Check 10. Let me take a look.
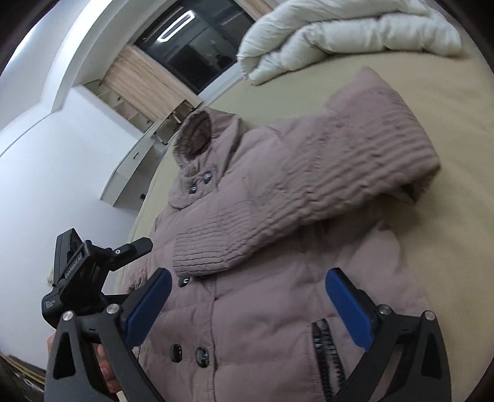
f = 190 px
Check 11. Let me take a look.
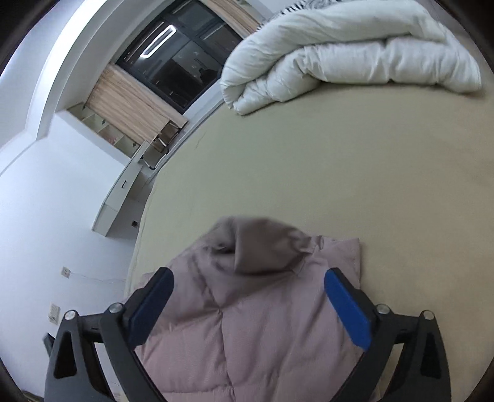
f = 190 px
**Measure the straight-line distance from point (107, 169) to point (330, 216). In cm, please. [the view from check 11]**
~253.2 centimetres

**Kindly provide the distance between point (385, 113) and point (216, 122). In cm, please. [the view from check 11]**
About 98.1 centimetres.

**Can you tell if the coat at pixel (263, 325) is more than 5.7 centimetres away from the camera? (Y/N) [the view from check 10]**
Y

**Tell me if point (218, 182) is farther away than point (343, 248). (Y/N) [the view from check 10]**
Y

